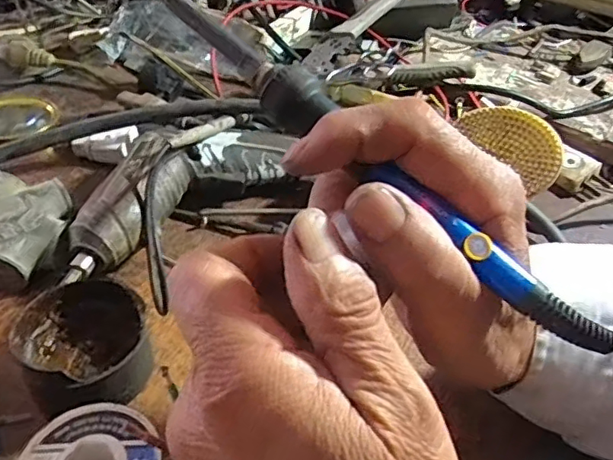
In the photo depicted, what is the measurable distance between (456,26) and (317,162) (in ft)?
1.734

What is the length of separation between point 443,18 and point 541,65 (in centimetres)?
11.7

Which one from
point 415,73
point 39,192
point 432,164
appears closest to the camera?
point 432,164

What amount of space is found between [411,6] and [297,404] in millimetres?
511

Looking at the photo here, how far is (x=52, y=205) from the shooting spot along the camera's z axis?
0.362 metres

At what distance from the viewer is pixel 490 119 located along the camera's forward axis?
44.4 cm

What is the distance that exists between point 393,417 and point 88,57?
20.03 inches

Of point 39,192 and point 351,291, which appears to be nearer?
point 351,291

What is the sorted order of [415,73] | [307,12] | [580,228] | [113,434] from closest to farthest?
[113,434], [580,228], [415,73], [307,12]

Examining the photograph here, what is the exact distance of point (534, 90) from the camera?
1.730ft

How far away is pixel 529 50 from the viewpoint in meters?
0.583

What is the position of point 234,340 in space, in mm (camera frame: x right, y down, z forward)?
(-19, 30, 157)

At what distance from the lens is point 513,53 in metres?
0.582

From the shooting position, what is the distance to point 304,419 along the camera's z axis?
148mm

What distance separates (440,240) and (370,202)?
2.7 cm

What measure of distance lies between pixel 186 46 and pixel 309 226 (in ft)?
1.445

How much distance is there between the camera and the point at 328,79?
48.3 cm

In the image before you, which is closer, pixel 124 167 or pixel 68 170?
pixel 124 167

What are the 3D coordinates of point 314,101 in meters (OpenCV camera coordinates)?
(0.003, -0.046, 0.200)

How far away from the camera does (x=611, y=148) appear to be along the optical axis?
0.464 metres

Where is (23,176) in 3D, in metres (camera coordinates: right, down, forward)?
(-0.203, -0.040, 0.424)

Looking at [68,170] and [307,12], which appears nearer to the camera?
[68,170]

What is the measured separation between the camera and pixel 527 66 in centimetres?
56.1
